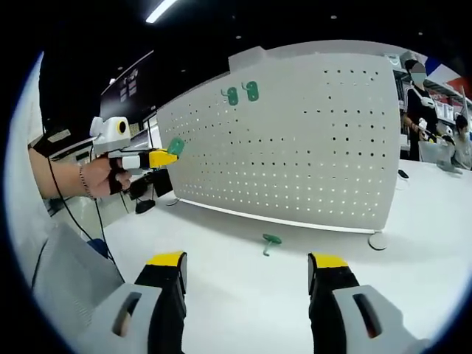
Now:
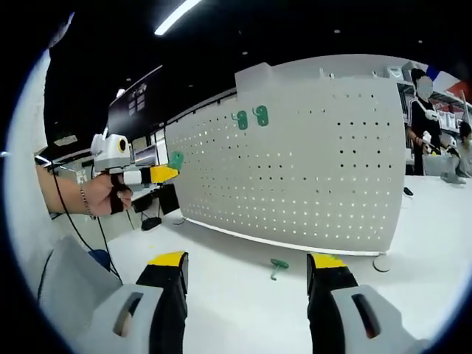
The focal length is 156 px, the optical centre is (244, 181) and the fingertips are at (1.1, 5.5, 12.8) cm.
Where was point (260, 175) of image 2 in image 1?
[251, 149]
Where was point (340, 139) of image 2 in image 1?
[331, 113]
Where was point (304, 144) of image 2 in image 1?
[295, 118]
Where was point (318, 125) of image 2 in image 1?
[309, 98]
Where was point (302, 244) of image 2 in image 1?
[295, 220]
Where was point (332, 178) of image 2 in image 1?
[324, 151]
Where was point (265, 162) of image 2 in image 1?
[255, 137]
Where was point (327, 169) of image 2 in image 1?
[318, 142]
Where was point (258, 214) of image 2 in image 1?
[250, 189]
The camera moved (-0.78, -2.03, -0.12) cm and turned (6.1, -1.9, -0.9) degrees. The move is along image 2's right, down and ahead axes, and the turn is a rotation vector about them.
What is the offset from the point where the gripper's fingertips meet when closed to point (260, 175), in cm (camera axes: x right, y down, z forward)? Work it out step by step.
Same point in image 1: (251, 149)
Lens distortion: small
Corrected for the turn = (251, 149) rotated by (-6.1, 1.9, 0.9) degrees = (256, 166)
Shift in y = 166 − 175 = -9 px, too small to triangulate
Depth by eye ≈ 35.7 cm
Right of the camera = (x − centre x) × depth / focal length = (260 − 244) × 35.7 / 156 = 3.7 cm
Down from the camera = (y − centre y) × depth / focal length = (175 − 181) × 35.7 / 156 = -1.4 cm
Offset = (right, down, depth) − fingertips = (3.7, -1.4, 35.7) − (1.1, 5.5, 12.8) = (2.6, -6.9, 22.9) cm
Between the fingers? no
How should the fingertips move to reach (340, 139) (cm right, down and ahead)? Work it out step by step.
Same point in image 1: (331, 113)
Lens distortion: too large to triangulate
Depth by eye ≈ 24.2 cm
Right of the camera ≈ 17.6 cm
Down from the camera ≈ -7.7 cm
Offset = (right, down, depth) − fingertips = (17.6, -7.7, 24.2) − (1.1, 5.5, 12.8) = (16.5, -13.2, 11.4) cm
Between the fingers? no
